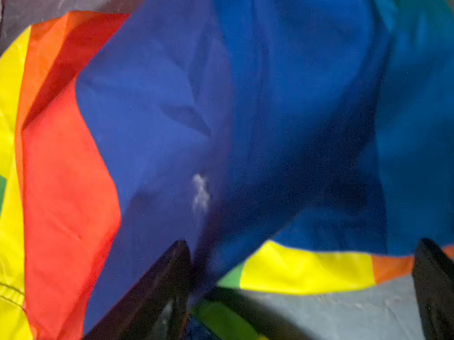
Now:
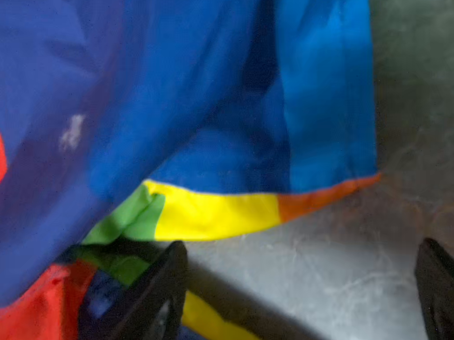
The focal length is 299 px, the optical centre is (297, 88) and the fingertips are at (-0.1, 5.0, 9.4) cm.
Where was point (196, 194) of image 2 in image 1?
[286, 248]
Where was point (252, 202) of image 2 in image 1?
[344, 260]
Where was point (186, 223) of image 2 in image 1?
[273, 275]
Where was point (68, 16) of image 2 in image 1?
[182, 82]
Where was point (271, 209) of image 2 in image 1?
[365, 269]
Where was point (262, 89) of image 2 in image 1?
[359, 151]
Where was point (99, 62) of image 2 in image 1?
[210, 123]
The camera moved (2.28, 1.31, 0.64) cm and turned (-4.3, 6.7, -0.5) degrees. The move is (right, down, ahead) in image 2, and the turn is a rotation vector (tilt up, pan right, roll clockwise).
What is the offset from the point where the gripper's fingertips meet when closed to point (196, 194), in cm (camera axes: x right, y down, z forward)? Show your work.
Same point in image 1: (286, 248)
Lens distortion: small
With the camera's turn undone = (286, 248) rotated by (4.3, -6.7, 0.5) degrees = (250, 222)
Parallax in x = 250 - 196 = 54 px
Pixels from centre = 250 - 297 = -47 px
Depth = (focal length * move right - pixels from centre * move ahead) / parallax = (299 * 2.28 - (-47) * 0.64) / 54 = (681.72 - (-30.08)) / 54 = 711.8 / 54 = 13.2 cm
Right of the camera ≈ -4.4 cm
Down from the camera ≈ 4.4 cm
Offset = (right, down, depth) - fingertips = (-4.4, 4.4, 13.2) - (-0.1, 5.0, 9.4) = (-4.3, -0.6, 3.8) cm
Between the fingers? no
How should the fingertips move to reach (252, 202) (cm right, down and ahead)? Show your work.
Same point in image 1: (344, 260)
Lens distortion: small
With the camera's turn undone = (344, 260) rotated by (4.3, -6.7, 0.5) degrees = (306, 230)
Parallax in x = 306 - 252 = 54 px
Pixels from centre = 306 - 297 = 9 px
Depth = (focal length * move right - pixels from centre * move ahead) / parallax = (299 * 2.28 - 9 * 0.64) / 54 = (681.72 - 5.76) / 54 = 675.96 / 54 = 12.5 cm
Right of the camera ≈ -1.9 cm
Down from the camera ≈ 4.5 cm
Offset = (right, down, depth) - fingertips = (-1.9, 4.5, 12.5) - (-0.1, 5.0, 9.4) = (-1.8, -0.5, 3.1) cm
Between the fingers? no
